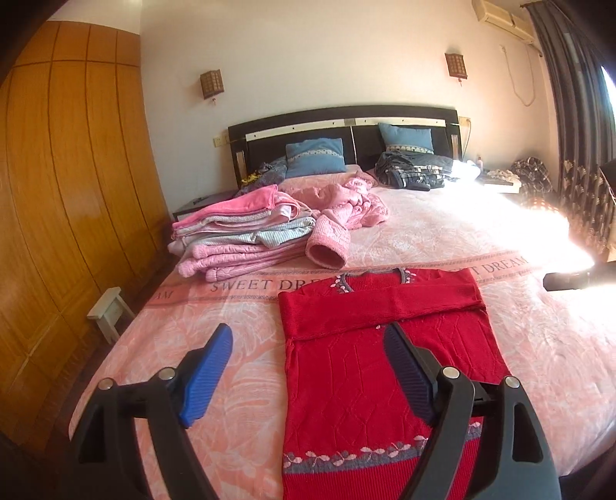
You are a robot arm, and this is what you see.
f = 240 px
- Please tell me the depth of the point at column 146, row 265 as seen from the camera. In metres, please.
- about 1.67 metres
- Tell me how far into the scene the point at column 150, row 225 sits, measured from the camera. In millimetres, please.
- about 1760 millimetres
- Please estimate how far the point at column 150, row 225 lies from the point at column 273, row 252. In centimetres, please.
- about 171 centimetres
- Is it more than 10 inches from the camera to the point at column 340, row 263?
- yes
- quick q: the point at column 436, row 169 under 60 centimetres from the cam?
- no
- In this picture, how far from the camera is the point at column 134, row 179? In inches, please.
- about 61 inches
